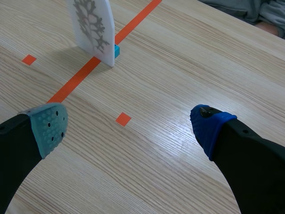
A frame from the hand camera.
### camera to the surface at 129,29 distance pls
It's 39 cm away.

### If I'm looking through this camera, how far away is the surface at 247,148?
7 cm, roughly.

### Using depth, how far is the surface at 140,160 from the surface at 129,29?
Around 29 cm, point to point.

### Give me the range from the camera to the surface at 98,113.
30 cm or so.

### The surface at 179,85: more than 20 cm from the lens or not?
yes

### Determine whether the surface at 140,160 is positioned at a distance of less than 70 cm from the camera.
yes

